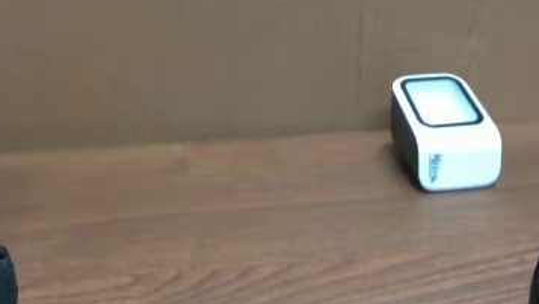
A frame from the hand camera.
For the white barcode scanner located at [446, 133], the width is 4 inches.
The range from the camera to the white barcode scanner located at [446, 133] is 20 inches.
